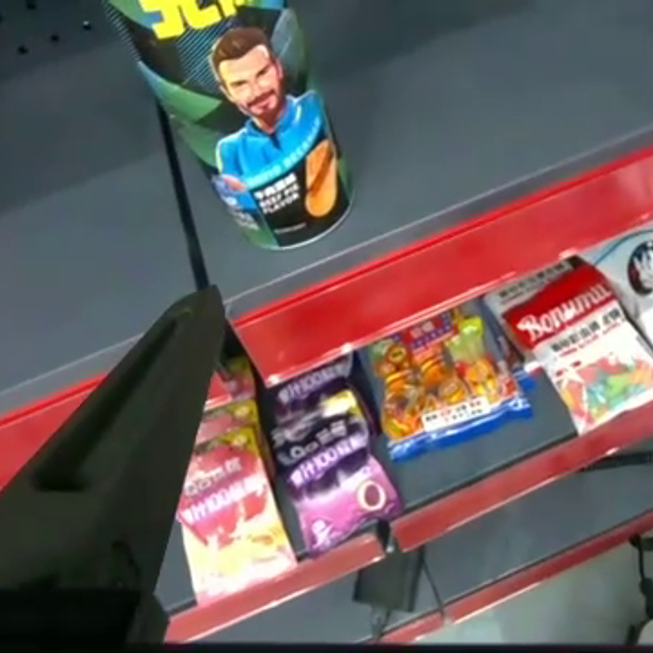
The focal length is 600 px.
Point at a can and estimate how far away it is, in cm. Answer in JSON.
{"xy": [218, 48], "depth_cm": 21.2}
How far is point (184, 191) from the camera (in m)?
0.343
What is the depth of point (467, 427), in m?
0.641
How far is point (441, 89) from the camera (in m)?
0.345
